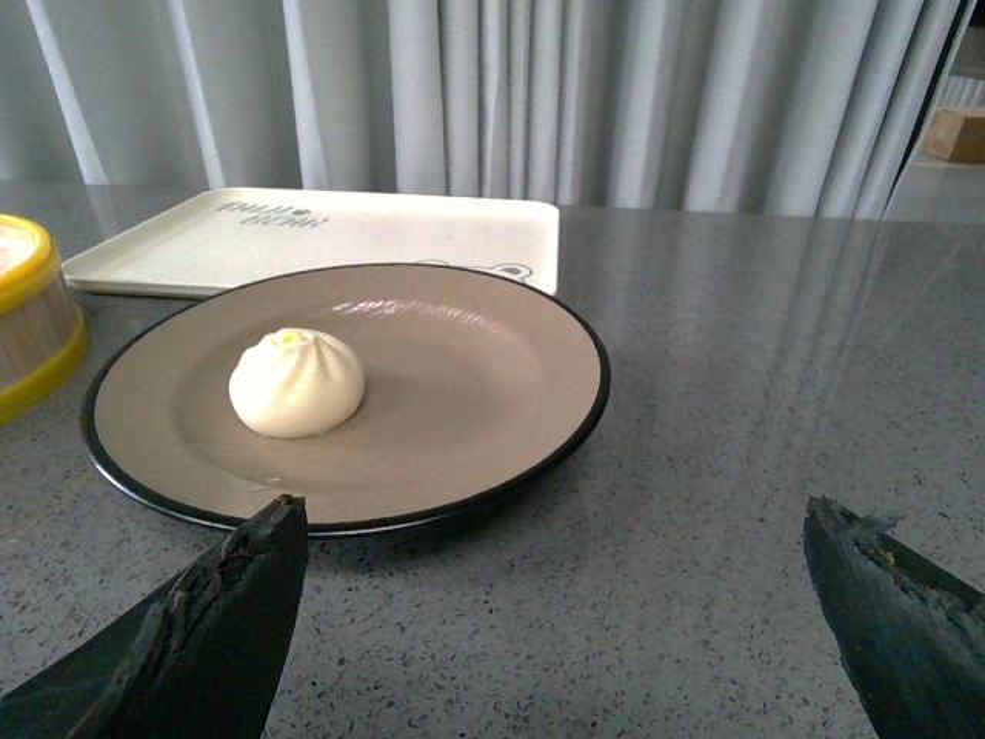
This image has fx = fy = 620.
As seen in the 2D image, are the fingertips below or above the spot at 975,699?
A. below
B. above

B

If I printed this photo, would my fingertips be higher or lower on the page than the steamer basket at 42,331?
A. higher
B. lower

B

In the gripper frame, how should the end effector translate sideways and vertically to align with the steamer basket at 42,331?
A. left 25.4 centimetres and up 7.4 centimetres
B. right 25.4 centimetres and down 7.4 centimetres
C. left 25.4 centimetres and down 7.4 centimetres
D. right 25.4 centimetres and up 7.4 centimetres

C

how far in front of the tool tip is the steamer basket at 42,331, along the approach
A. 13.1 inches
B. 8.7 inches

B

